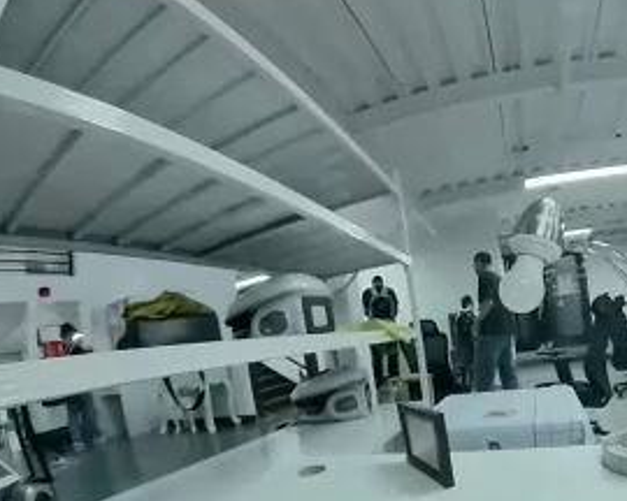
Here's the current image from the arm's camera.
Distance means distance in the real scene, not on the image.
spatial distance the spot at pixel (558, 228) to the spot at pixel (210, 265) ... 1.4 m
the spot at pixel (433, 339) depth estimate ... 3.2 m
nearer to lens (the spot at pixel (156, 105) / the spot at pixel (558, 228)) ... The spot at pixel (558, 228)
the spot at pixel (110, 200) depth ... 0.9 m
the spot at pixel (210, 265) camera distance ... 1.6 m
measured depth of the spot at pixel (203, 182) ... 0.9 m
